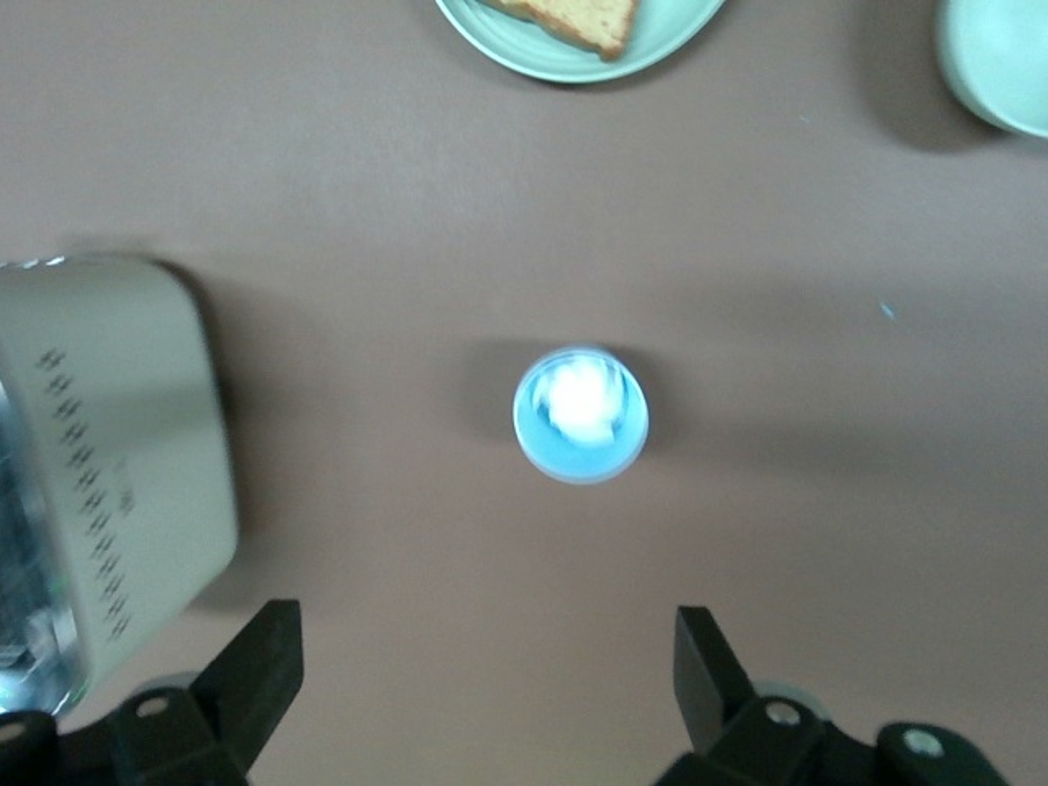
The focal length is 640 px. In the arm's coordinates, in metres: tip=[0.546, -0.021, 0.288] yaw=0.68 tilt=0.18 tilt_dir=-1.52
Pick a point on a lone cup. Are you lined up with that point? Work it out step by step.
Lone cup: at (580, 411)
Where the gripper would land: (555, 401)
Error right in the image ~ 0.017 m
Error up in the image ~ -0.007 m
Image right, in the arm's axes = (cos(yaw), sin(yaw)) = (cos(0.68), sin(0.68)) = (0.778, 0.629)
Image up, in the arm's axes = (-sin(yaw), cos(yaw)) = (-0.629, 0.778)
Move = error right * image right + error up * image up = 0.017 * (0.778, 0.629) + (-0.007) * (-0.629, 0.778) = (0.018, 0.005) m
New position = tip + move = (0.546, -0.021) + (0.018, 0.005) = (0.564, -0.016) m
Length of the move = sqrt(0.018**2 + 0.005**2) = 0.019 m
Lined up (within 0.02 m)? 0.019 < 0.02, so yes
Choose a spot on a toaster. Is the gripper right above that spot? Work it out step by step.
Toaster: at (107, 469)
Where the gripper would land: (555, 401)
Error right in the image ~ -0.244 m
Error up in the image ~ -0.017 m
Image right, in the arm's axes = (cos(yaw), sin(yaw)) = (cos(0.68), sin(0.68)) = (0.778, 0.629)
Image up, in the arm's axes = (-sin(yaw), cos(yaw)) = (-0.629, 0.778)
Move = error right * image right + error up * image up = -0.244 * (0.778, 0.629) + (-0.017) * (-0.629, 0.778) = (-0.179, -0.167) m
New position = tip + move = (0.546, -0.021) + (-0.179, -0.167) = (0.367, -0.188) m
Length of the move = sqrt((-0.179)**2 + (-0.167)**2) = 0.245 m
Lined up (within 0.02 m)? 0.245 >= 0.02, so no
